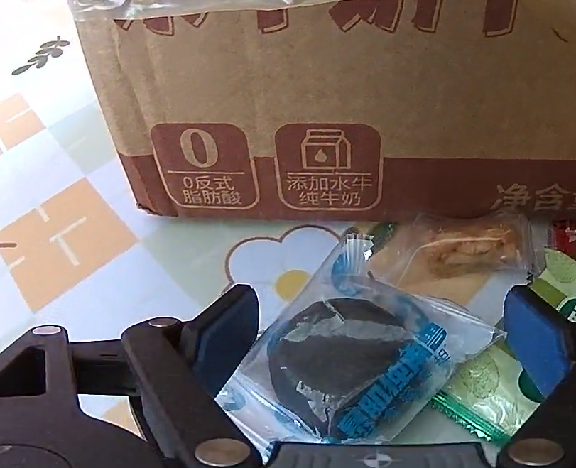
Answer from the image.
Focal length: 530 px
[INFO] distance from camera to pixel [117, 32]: 5.8 inches
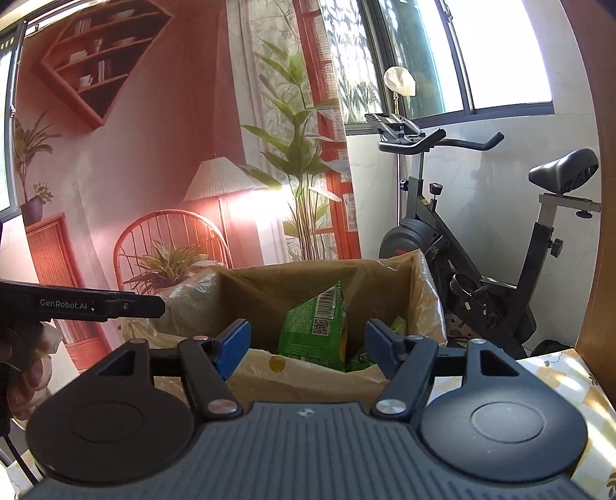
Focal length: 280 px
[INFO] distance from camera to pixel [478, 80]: 39.2 inches
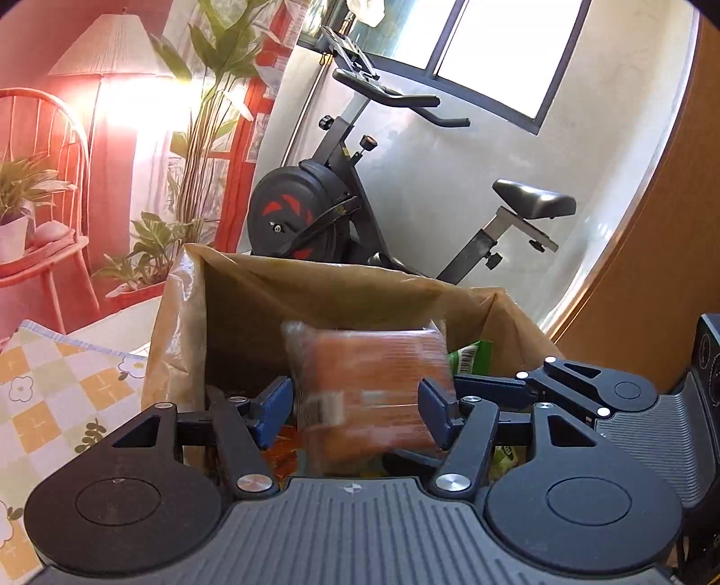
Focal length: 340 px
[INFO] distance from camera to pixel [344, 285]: 10.5 inches
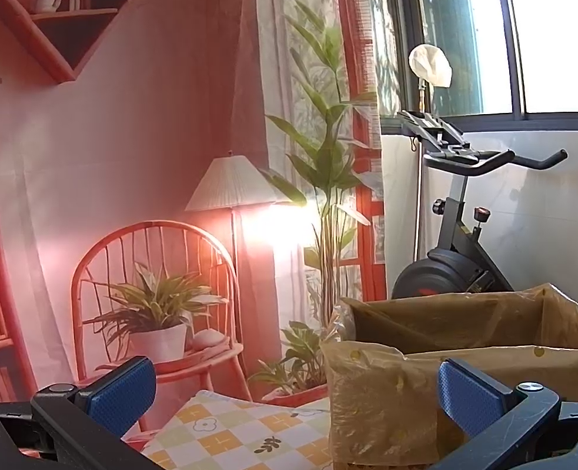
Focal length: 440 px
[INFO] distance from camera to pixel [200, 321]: 40.7 inches
